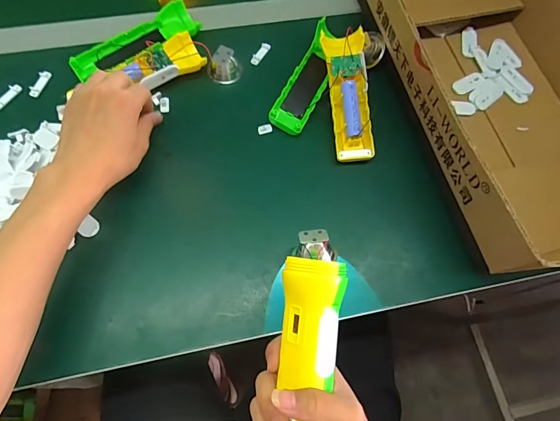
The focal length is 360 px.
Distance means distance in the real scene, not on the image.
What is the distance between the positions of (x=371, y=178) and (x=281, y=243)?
0.128 metres

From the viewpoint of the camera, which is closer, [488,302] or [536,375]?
[488,302]

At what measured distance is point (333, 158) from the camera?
41.8cm

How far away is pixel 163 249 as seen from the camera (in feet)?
1.246

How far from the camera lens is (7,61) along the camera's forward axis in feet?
1.447

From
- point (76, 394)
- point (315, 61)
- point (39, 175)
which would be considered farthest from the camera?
point (76, 394)

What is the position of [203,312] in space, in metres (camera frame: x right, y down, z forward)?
(-0.075, 0.101, 0.354)

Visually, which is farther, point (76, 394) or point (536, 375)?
point (536, 375)

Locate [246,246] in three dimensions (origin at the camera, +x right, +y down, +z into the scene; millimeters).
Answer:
(-37, 40, 392)

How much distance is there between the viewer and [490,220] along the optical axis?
33.4 cm

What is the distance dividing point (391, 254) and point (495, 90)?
26.1cm

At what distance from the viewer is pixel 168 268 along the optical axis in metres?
0.373

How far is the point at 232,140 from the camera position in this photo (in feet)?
1.414

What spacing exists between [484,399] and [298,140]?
3.248ft

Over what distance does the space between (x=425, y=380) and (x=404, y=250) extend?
0.847 meters

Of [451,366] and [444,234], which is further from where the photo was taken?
[451,366]

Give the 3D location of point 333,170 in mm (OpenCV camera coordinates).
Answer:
(62, -47, 417)

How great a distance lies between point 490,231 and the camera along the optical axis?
0.339m

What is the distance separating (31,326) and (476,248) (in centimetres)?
41.5

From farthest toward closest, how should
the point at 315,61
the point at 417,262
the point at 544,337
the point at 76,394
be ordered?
the point at 544,337 > the point at 76,394 > the point at 315,61 > the point at 417,262

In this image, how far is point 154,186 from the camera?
401 mm

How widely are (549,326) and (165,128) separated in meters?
1.243

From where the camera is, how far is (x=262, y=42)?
0.477 meters
